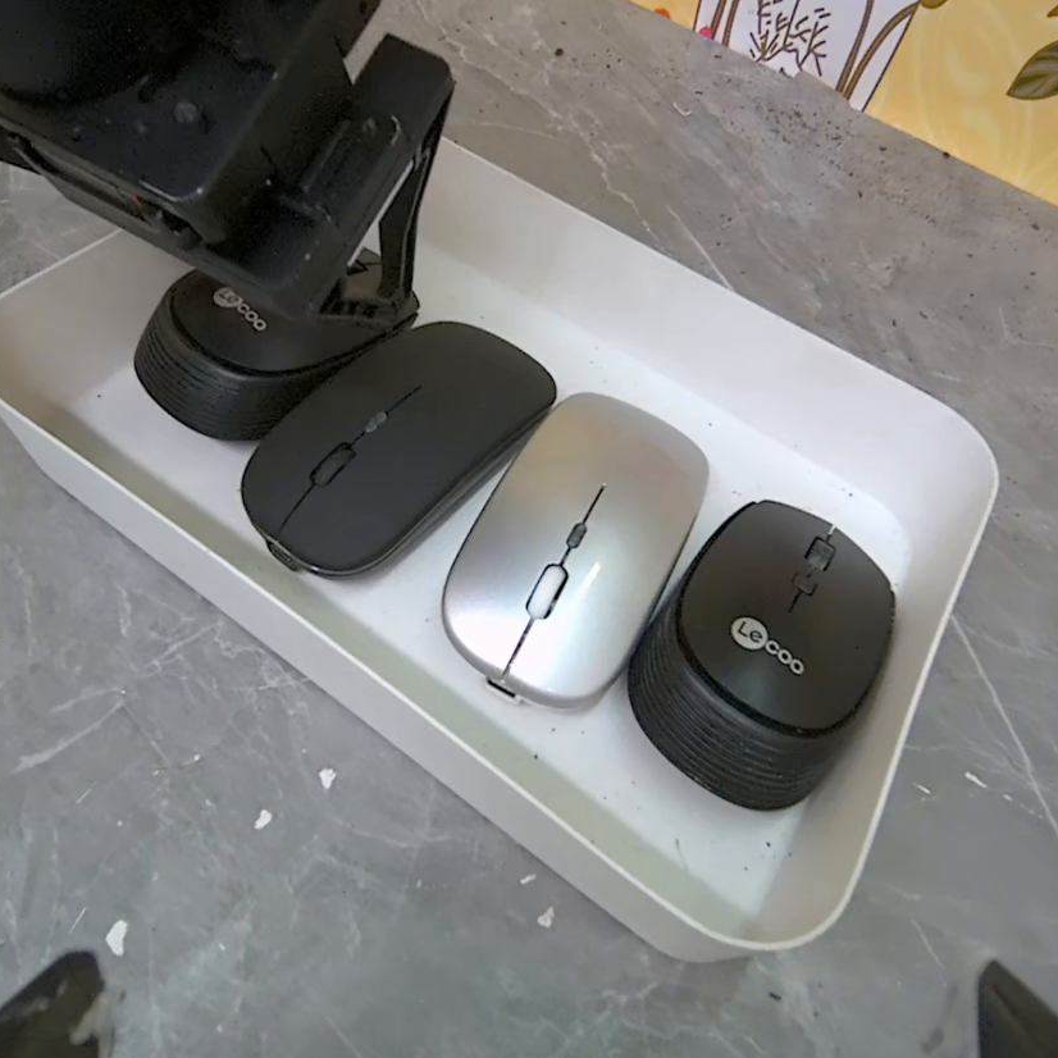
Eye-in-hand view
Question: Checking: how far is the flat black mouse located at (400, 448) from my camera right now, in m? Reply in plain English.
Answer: Measured from the camera, the flat black mouse located at (400, 448) is 0.273 metres away.

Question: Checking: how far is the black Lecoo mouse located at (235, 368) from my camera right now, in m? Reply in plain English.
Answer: Measured from the camera, the black Lecoo mouse located at (235, 368) is 0.269 metres away.

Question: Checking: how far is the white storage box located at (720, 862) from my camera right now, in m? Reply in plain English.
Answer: Measured from the camera, the white storage box located at (720, 862) is 0.225 metres away.

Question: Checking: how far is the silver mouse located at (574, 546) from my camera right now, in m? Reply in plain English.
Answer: Measured from the camera, the silver mouse located at (574, 546) is 0.253 metres away.

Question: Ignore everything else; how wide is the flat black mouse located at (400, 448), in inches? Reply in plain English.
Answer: From the image, the width of the flat black mouse located at (400, 448) is estimated at 2.3 inches.

